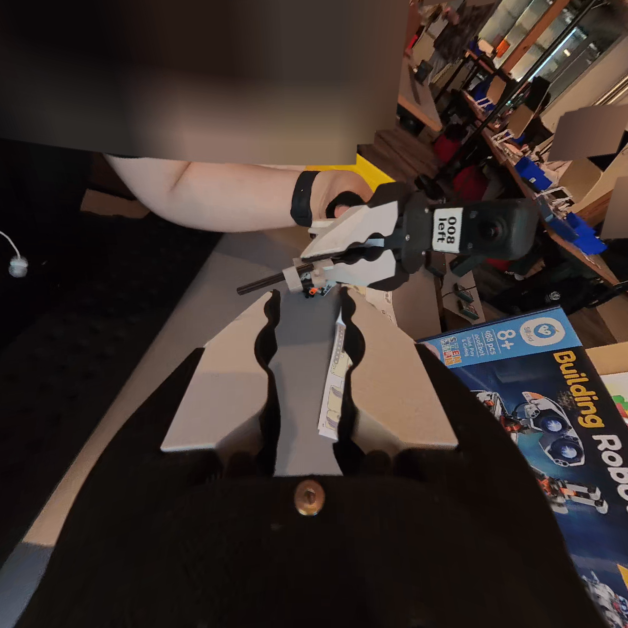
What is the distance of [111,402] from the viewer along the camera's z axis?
26.2cm

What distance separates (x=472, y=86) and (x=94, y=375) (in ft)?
21.53

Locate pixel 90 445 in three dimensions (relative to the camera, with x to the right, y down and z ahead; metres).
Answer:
(-0.208, 0.122, 0.245)

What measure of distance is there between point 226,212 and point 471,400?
0.35m

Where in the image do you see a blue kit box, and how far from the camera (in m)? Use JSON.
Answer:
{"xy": [543, 391], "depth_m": 0.316}

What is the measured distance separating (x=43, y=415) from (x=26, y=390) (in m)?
0.03

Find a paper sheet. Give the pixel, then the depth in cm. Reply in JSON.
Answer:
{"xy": [334, 374], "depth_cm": 40.4}

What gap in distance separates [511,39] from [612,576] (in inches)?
305.71

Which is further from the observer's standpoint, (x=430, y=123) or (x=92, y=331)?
(x=430, y=123)

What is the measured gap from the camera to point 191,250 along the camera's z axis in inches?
14.85

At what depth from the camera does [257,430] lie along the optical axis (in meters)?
0.07

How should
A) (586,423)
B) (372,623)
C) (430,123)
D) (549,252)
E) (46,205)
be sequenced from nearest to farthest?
(372,623)
(46,205)
(586,423)
(430,123)
(549,252)

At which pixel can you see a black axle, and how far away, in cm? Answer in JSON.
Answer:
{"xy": [258, 285], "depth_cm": 16.9}

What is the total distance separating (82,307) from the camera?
279 millimetres

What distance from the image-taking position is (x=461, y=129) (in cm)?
404.9

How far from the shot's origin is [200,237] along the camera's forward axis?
1.299 feet

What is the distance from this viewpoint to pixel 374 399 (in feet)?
0.24

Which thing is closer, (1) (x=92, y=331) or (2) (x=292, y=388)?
(1) (x=92, y=331)

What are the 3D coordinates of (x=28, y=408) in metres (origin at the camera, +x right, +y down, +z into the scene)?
(-0.242, 0.080, 0.223)

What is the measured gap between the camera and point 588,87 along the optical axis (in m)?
4.91
